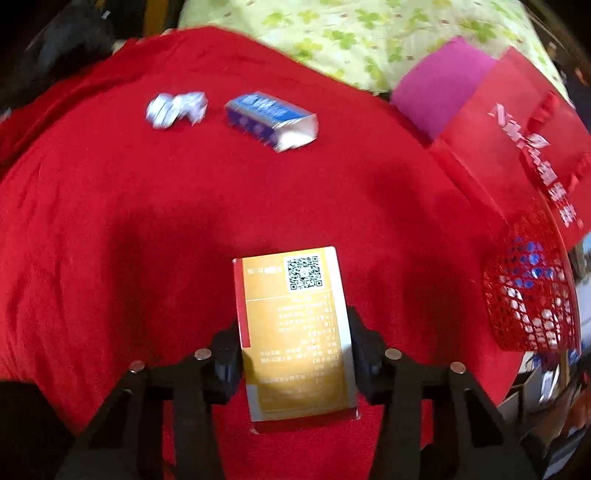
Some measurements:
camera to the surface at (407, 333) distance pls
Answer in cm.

16.0 centimeters.

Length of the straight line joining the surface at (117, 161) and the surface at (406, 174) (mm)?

371 millimeters.

